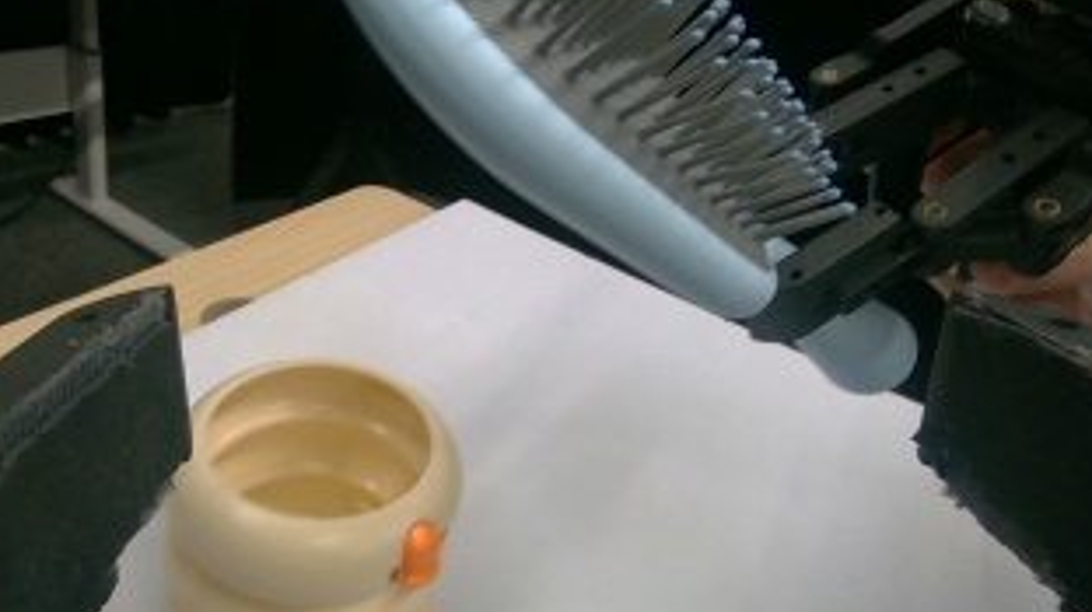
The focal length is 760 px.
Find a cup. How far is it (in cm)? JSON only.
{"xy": [309, 533], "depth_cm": 23.0}
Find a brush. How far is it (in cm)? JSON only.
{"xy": [586, 92], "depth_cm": 11.0}
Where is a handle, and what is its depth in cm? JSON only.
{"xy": [866, 347], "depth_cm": 21.7}
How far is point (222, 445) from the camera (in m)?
0.29
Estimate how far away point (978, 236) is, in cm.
17.7
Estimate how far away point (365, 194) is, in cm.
70.4
